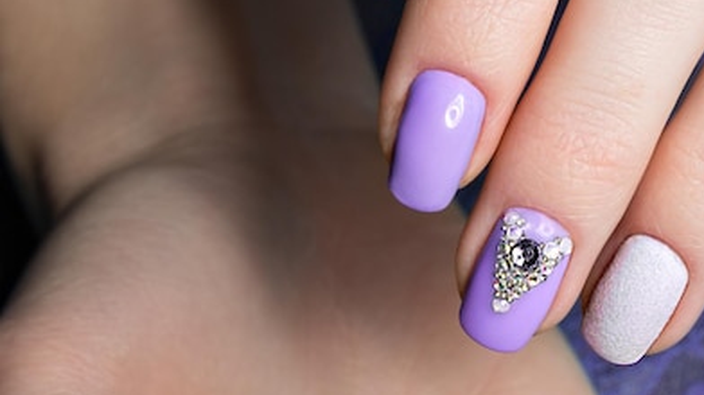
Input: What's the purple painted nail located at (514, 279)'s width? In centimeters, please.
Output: 0.8 cm.
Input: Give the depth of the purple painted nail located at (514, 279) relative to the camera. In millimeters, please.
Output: 197 mm.
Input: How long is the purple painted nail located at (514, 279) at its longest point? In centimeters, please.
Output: 1.4 cm.
